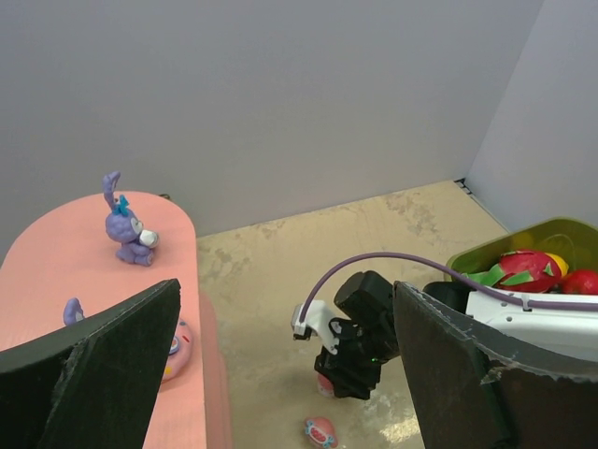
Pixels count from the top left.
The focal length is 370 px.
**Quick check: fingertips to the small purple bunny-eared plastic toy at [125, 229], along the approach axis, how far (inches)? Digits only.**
5.4

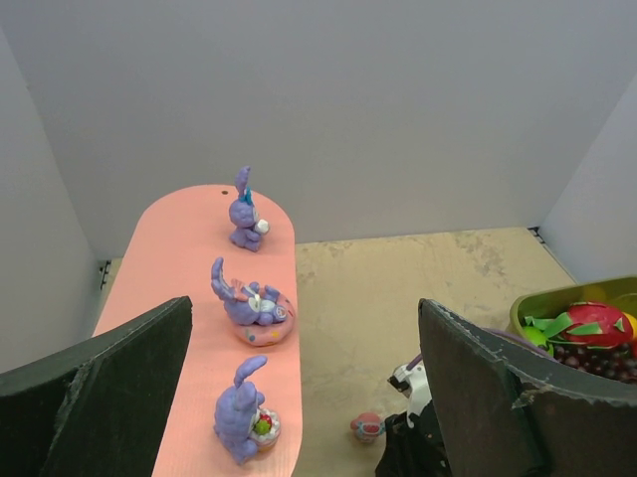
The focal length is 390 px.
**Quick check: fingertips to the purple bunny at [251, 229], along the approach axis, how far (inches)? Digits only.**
8.4

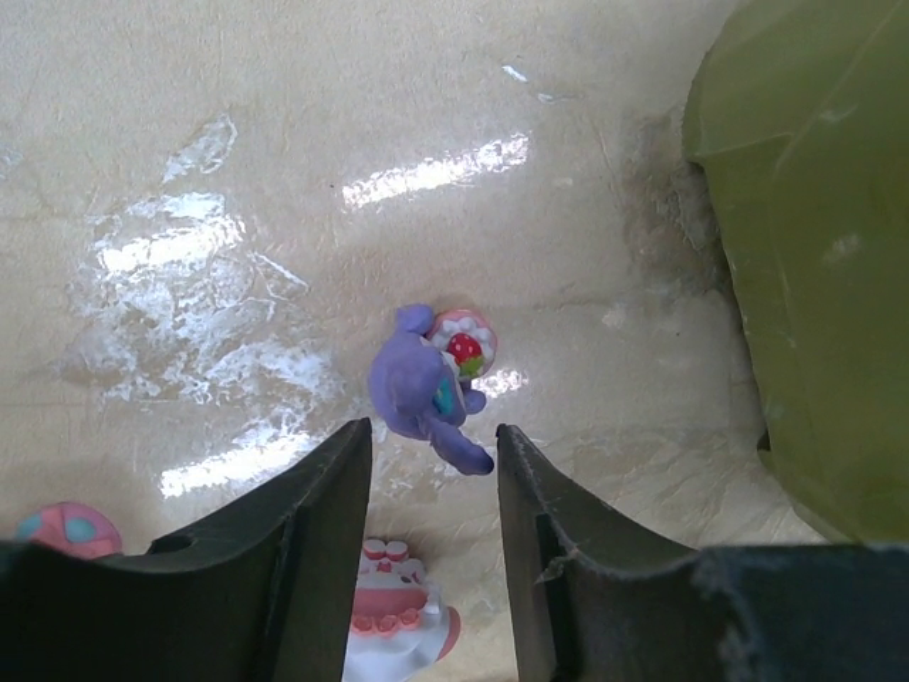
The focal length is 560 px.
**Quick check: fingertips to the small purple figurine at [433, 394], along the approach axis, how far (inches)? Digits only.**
0.6

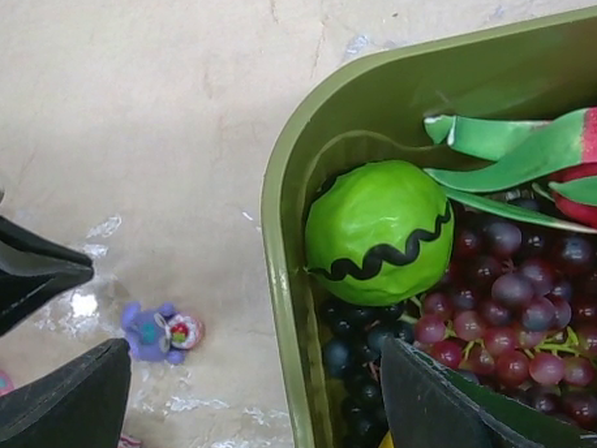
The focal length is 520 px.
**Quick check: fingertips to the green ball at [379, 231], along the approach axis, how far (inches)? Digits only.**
4.0

